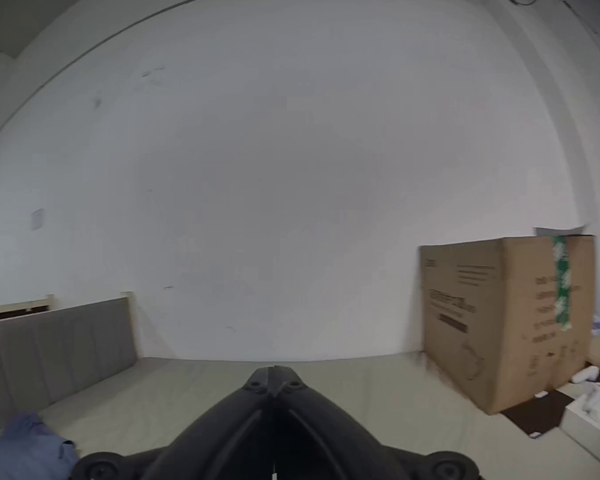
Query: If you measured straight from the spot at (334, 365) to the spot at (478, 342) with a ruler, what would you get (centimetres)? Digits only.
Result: 62.5
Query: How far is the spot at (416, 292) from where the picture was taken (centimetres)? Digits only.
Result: 111.4
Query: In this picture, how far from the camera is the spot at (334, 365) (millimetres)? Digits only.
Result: 1019
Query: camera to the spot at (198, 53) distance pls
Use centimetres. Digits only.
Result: 128.4
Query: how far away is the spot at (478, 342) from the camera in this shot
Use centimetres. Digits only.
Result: 60.9
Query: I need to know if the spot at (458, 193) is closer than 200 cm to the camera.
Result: Yes
